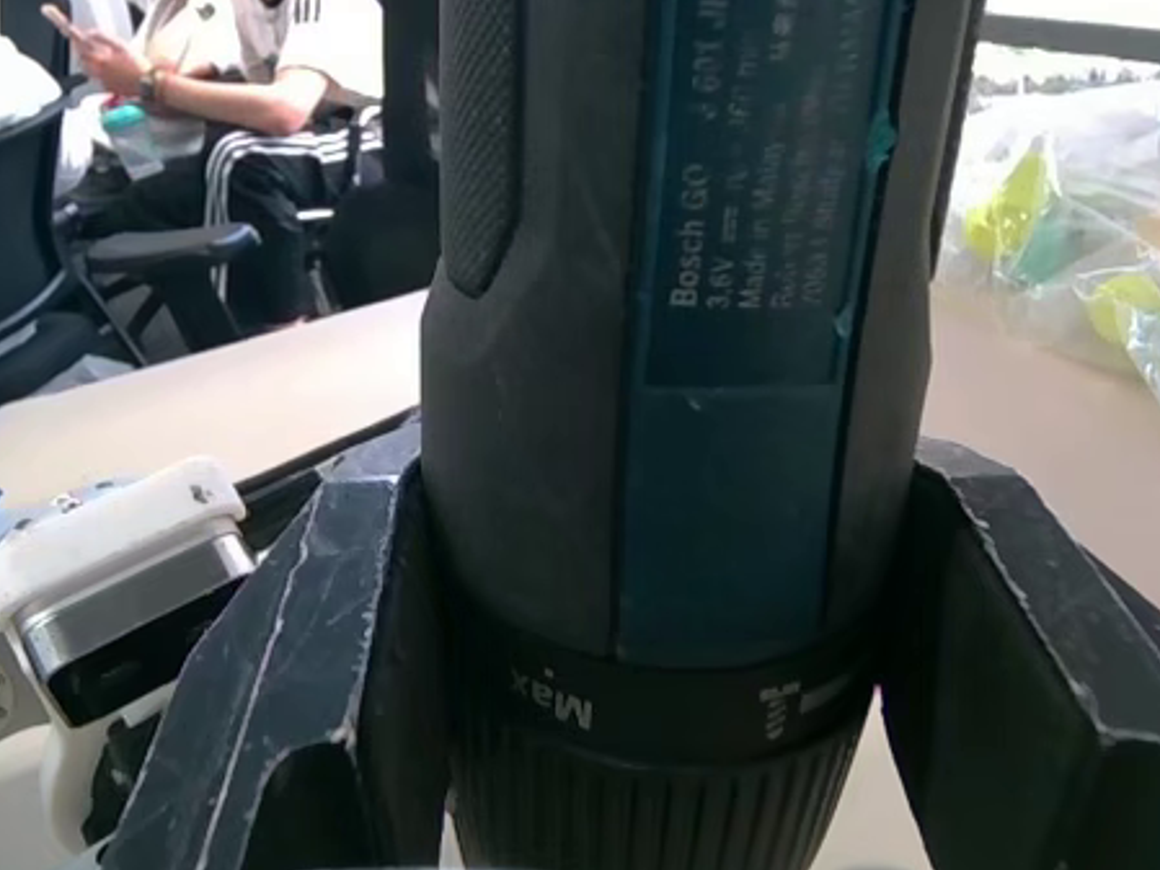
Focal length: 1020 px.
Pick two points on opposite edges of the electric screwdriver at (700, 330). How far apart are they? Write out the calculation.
Real span: about 3.4 cm
Endpoints: (424, 322), (925, 337)
Span in pixels = sqrt((925 - 424)^2 + (337 - 322)^2) = 501 px
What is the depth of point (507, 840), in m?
0.083
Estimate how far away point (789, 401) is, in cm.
6.4
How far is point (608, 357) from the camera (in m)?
0.063
